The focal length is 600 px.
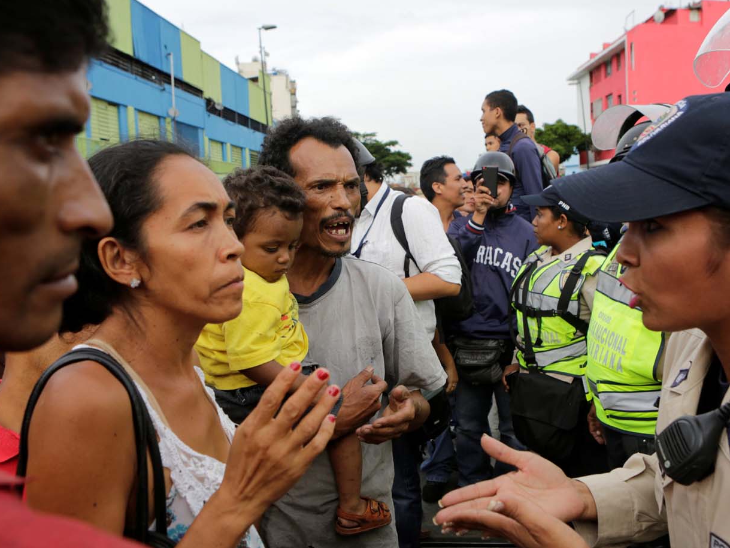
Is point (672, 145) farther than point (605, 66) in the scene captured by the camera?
No

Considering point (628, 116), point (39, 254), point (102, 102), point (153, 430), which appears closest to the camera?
point (39, 254)

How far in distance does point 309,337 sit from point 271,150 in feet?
3.29

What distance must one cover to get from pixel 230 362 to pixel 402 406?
74 cm

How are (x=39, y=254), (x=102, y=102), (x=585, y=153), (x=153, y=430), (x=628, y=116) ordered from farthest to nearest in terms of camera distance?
(x=585, y=153) → (x=102, y=102) → (x=628, y=116) → (x=153, y=430) → (x=39, y=254)

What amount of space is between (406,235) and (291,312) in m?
1.57

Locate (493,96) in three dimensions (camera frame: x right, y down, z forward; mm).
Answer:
(1507, -2077, 7035)

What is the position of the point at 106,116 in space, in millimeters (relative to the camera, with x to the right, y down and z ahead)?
(-11326, -6909, 26562)

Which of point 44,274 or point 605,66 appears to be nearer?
point 44,274

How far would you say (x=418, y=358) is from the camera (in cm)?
280

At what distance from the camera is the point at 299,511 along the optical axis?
2.53 meters

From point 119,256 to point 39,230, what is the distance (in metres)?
1.08

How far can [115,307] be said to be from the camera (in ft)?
5.61

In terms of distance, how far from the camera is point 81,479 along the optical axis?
4.19 ft

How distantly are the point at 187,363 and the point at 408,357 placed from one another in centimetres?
120

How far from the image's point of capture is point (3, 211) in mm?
598

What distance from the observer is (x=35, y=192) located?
2.07 feet

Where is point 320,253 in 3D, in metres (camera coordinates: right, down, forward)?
(-0.20, -0.09, 2.75)

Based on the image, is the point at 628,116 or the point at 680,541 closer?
the point at 680,541

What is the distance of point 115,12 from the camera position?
26950 mm

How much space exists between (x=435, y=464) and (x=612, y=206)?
4274mm

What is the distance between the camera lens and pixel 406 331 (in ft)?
9.15

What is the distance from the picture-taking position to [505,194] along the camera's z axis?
17.5 ft
